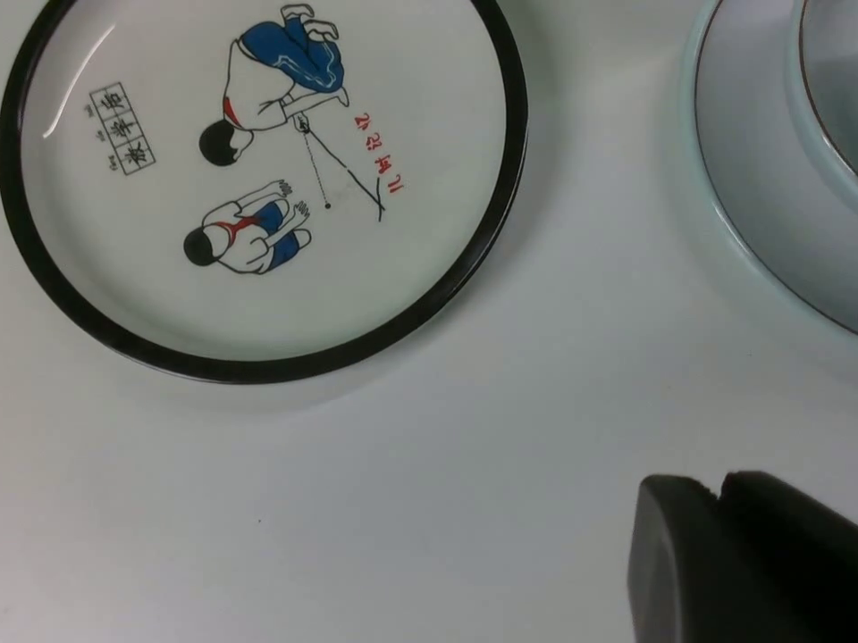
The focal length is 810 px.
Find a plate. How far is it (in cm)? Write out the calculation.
Position in the image: (264, 148)
Edges: (1, 191), (515, 191)
Size in pixels = 515 − 1 = 514 px
Physical size ≈ 18.0 cm
Depth = focal length × physical size / size in pixels = 810 × 18.0 / 514 = 28.4 cm
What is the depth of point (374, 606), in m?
0.27
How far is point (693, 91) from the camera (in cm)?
28.5
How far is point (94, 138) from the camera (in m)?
0.30
